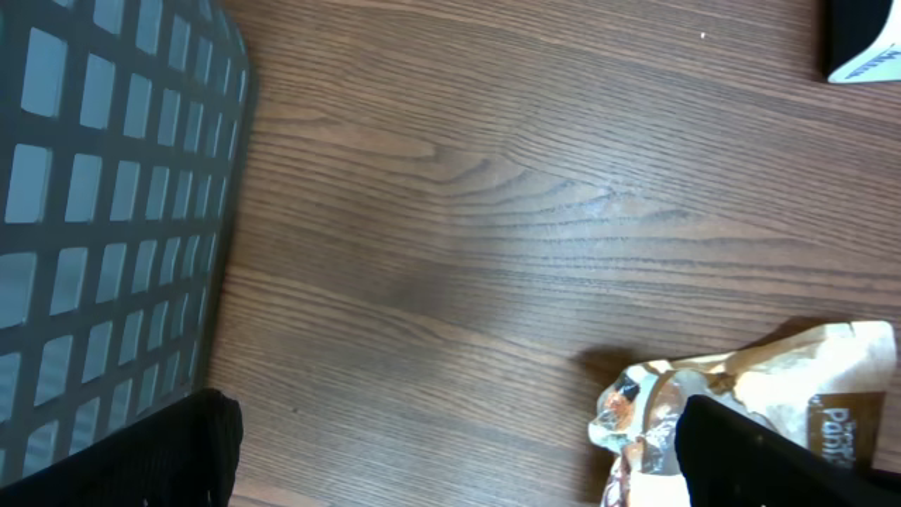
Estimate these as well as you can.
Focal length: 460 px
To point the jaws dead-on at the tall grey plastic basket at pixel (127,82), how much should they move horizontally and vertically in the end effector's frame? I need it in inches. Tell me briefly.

You'd move 5.3 inches to the left and 2.1 inches up.

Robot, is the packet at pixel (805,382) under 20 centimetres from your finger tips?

Nope.

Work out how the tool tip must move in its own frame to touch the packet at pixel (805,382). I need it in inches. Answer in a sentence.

It's 9.9 inches to the right, 6.0 inches down and 7.1 inches forward in the gripper's frame.

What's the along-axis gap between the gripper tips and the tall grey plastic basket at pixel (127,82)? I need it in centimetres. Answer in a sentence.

The forward distance from the fingertips along the approach axis to the tall grey plastic basket at pixel (127,82) is 13.1 centimetres.

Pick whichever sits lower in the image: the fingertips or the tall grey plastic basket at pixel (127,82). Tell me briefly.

In the image, the fingertips appear lower than the tall grey plastic basket at pixel (127,82).

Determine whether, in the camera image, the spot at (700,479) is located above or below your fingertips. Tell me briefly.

The spot at (700,479) appears below the fingertips in the camera image.

